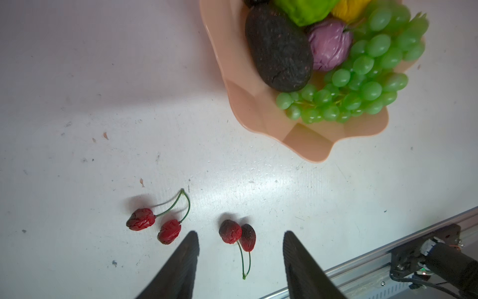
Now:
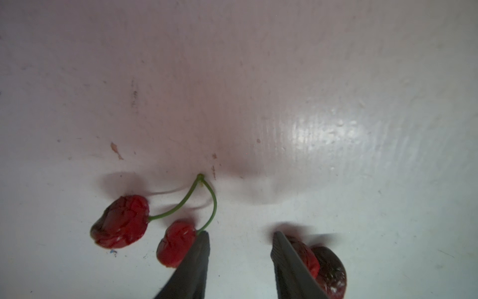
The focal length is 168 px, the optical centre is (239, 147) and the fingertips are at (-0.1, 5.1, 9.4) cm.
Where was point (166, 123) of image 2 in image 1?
[169, 167]
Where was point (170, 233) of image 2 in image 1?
[164, 225]
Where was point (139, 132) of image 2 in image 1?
[156, 172]
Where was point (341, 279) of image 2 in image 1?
[251, 236]
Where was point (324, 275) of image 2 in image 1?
[243, 235]
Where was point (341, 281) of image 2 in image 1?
[251, 236]
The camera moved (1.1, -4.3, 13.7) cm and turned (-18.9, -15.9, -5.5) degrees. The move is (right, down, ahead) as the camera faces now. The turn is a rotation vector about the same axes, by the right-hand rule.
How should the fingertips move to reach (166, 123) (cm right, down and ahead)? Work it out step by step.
In image 1: (169, 167)
Lens distortion: small
Corrected for the turn = (169, 167) rotated by (18.9, 15.9, 5.5) degrees = (220, 107)
Parallax in x = 220 - 166 = 54 px
Pixels from centre = 220 - 239 = -19 px
Depth = (focal length * move right - pixels from centre * move ahead) / parallax = (168 * 1.1 - (-19) * 13.7) / 54 = (184.8 - (-260.3)) / 54 = 445.1 / 54 = 8.2 cm
Right of the camera = (x - centre x) * depth / focal length = (166 - 239) * 8.2 / 168 = -3.6 cm
Down from the camera = (y - centre y) * depth / focal length = (123 - 147) * 8.2 / 168 = -1.2 cm
Offset = (right, down, depth) - fingertips = (-3.6, -1.2, 8.2) - (-0.1, 5.1, 9.4) = (-3.5, -6.3, -1.2) cm
Between the fingers? no
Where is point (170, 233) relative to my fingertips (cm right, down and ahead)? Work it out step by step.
In image 1: (164, 225)
Lens distortion: small
Corrected for the turn = (164, 225) rotated by (18.9, 15.9, 5.5) degrees = (215, 157)
Parallax in y = 157 - 233 = -76 px
Pixels from centre = 157 - 147 = 10 px
Depth = (focal length * move down - pixels from centre * move ahead) / parallax = (168 * (-4.3) - 10 * 13.7) / (-76) = (-722.4 - 137) / (-76) = -859.4 / (-76) = 11.3 cm
Right of the camera ≈ -4.7 cm
Down from the camera ≈ 5.5 cm
Offset = (right, down, depth) - fingertips = (-4.7, 5.5, 11.3) - (-0.1, 5.1, 9.4) = (-4.6, 0.4, 1.9) cm
Between the fingers? no
